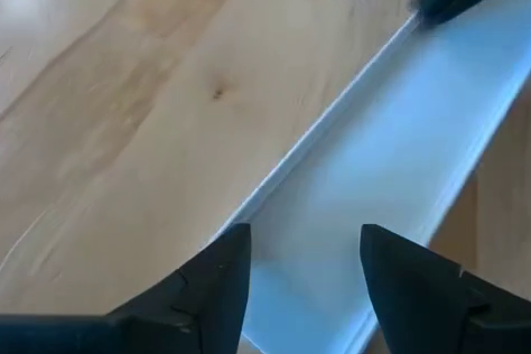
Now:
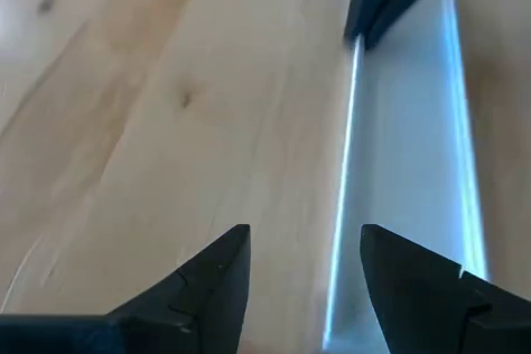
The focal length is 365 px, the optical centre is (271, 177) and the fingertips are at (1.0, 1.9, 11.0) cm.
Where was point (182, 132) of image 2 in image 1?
[209, 125]
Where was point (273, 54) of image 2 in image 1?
[313, 57]
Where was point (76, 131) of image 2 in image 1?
[97, 109]
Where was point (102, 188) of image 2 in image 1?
[115, 173]
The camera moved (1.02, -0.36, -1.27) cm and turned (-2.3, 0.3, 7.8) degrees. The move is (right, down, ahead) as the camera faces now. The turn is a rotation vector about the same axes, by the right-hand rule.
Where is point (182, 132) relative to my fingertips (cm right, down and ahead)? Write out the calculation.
Same point in image 1: (209, 125)
Lens distortion: small
Without the rotation = (209, 125) rotated by (2.3, -0.3, -7.8) degrees = (199, 119)
Disparity in x = 199 - 182 = 17 px
Pixels from centre = 199 - 271 = -72 px
Depth = (focal length · move right - pixels from centre · move ahead) / disparity = (365 · 1.02 - (-72) · (-1.27)) / 17 = (372.3 - 91.44) / 17 = 280.86 / 17 = 16.5 cm
Right of the camera = (x - centre x) · depth / focal length = (182 - 271) · 16.5 / 365 = -4.0 cm
Down from the camera = (y - centre y) · depth / focal length = (132 - 177) · 16.5 / 365 = -2.0 cm
Offset = (right, down, depth) - fingertips = (-4.0, -2.0, 16.5) - (1.0, 1.9, 11.0) = (-5.0, -3.9, 5.5) cm
If I closed now, would that point be between the fingertips? no
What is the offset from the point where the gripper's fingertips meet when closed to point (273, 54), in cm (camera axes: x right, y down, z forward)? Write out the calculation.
Same point in image 1: (313, 57)
Lens distortion: small
Without the rotation = (313, 57) rotated by (2.3, -0.3, -7.8) degrees = (294, 36)
Disparity in x = 294 - 273 = 21 px
Pixels from centre = 294 - 271 = 23 px
Depth = (focal length · move right - pixels from centre · move ahead) / disparity = (365 · 1.02 - 23 · (-1.27)) / 21 = (372.3 - (-29.21)) / 21 = 401.51 / 21 = 19.1 cm
Right of the camera = (x - centre x) · depth / focal length = (273 - 271) · 19.1 / 365 = 0.1 cm
Down from the camera = (y - centre y) · depth / focal length = (54 - 177) · 19.1 / 365 = -6.4 cm
Offset = (right, down, depth) - fingertips = (0.1, -6.4, 19.1) - (1.0, 1.9, 11.0) = (-0.9, -8.3, 8.1) cm
If I closed now, would that point be between the fingertips? no
